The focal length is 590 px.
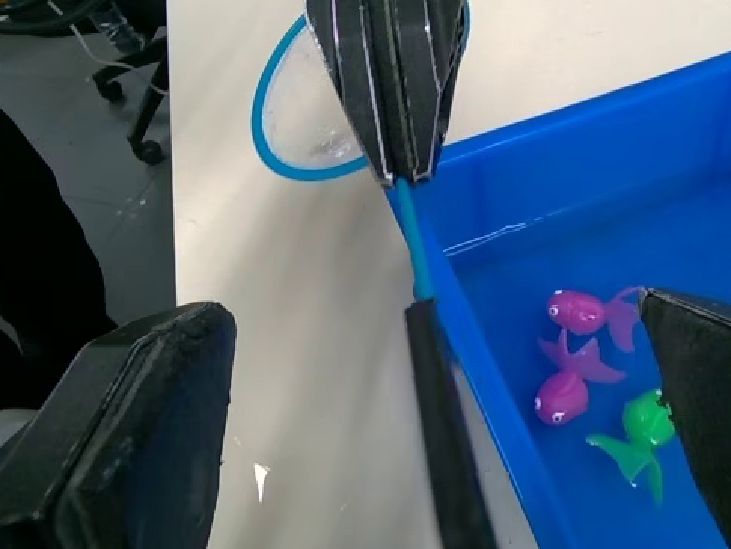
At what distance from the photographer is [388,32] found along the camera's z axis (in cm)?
11.6

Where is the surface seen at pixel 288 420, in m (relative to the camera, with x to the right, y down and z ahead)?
(-0.035, 0.066, 0.272)

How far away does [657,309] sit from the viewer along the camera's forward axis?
94mm

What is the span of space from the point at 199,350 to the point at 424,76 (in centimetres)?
6.8

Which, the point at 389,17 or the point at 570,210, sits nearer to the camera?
the point at 389,17

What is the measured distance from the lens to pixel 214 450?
3.43 inches

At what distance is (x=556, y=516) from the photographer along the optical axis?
0.506 ft

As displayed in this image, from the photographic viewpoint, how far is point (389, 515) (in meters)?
0.238

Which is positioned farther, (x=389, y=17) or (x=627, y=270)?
(x=627, y=270)

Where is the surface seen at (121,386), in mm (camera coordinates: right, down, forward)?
(-27, 12, 66)

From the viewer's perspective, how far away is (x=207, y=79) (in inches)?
18.11

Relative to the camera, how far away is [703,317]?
0.079m

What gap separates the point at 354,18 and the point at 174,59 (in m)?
0.421

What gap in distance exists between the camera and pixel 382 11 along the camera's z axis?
0.383ft

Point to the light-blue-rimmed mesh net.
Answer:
(302,104)

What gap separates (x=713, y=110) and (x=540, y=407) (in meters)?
0.149

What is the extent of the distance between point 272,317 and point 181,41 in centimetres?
31.1
